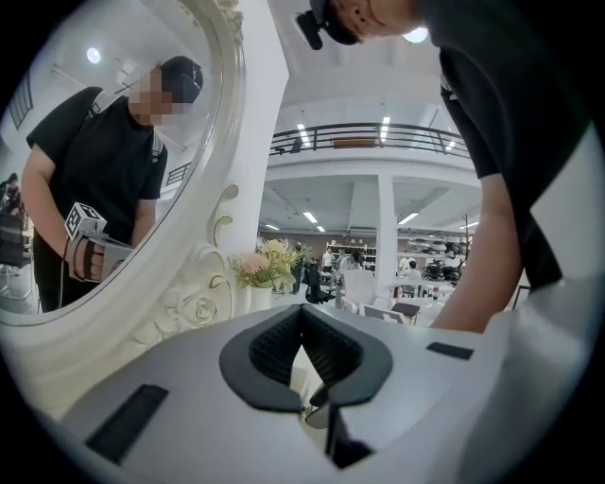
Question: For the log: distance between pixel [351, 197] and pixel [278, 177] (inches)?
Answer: They're about 71 in apart.

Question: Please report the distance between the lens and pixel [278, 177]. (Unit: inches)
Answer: Its depth is about 103 in.

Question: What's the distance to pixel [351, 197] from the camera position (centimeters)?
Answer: About 330 cm.

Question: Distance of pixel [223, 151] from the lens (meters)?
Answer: Looks like 0.21 m.

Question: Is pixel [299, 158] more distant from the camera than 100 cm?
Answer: yes

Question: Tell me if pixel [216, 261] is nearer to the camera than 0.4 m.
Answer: yes

